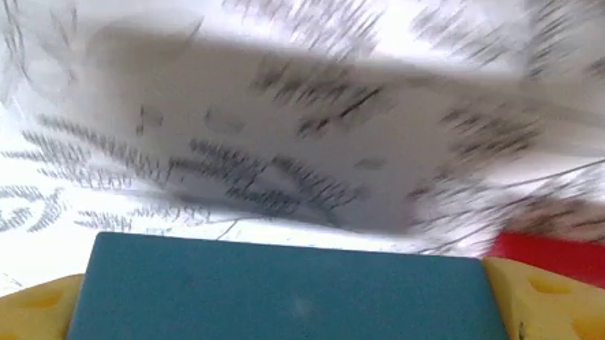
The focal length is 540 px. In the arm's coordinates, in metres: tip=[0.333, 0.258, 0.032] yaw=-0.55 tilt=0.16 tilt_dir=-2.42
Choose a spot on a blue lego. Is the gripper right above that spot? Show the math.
Blue lego: at (290, 303)
Going straight down, the gripper lands at: (286, 294)
Offset right in the picture ≈ 0.000 m
Offset up in the picture ≈ 0.011 m
Picture right, in the arm's axes = (cos(yaw), sin(yaw)) = (cos(-0.55), sin(-0.55)) = (0.853, -0.523)
Picture up, in the arm's axes = (-sin(yaw), cos(yaw)) = (0.523, 0.853)
Move = offset right × picture right + offset up × picture up = 0.000 × (0.853, -0.523) + 0.011 × (0.523, 0.853) = (0.006, 0.009) m
Goal = tip + move = (0.333, 0.258) + (0.006, 0.009) = (0.339, 0.267) m
Distance to move = √(0.006² + 0.009²) = 0.011 m
Lined up (within 0.02 m)? 0.011 < 0.02, so yes
